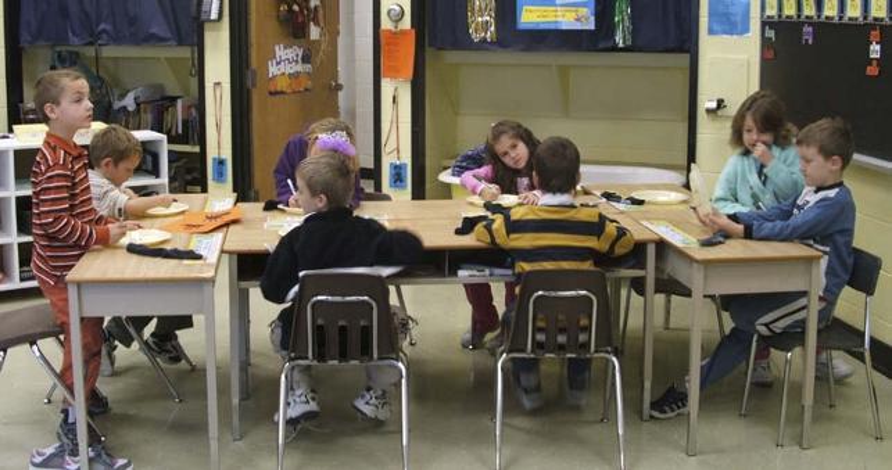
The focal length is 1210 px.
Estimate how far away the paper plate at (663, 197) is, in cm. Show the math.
Edge pixels: (629, 195), (689, 197)
True span ~ 23.5 cm
Span in the image = sqrt((689 - 629)**2 + (197 - 195)**2) = 60 px
Distance from the camera = focal length * true span / span in the image = 1210 * 23.5 / 60 = 473.9 cm
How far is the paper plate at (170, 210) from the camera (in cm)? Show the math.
Edge pixels: (145, 215), (188, 205)
True span ~ 16.3 cm
Span in the image = sqrt((188 - 145)**2 + (215 - 205)**2) = 44 px
Distance from the camera = focal length * true span / span in the image = 1210 * 16.3 / 44 = 448.2 cm
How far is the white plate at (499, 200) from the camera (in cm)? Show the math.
Edge pixels: (466, 200), (519, 200)
True span ~ 20.3 cm
Span in the image = 519 - 466 = 53 px
Distance from the camera = focal length * true span / span in the image = 1210 * 20.3 / 53 = 463.5 cm
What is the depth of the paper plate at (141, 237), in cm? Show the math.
Edge pixels: (119, 241), (171, 237)
True span ~ 17.2 cm
Span in the image = sqrt((171 - 119)**2 + (241 - 237)**2) = 52 px
Distance from the camera = focal length * true span / span in the image = 1210 * 17.2 / 52 = 400.2 cm
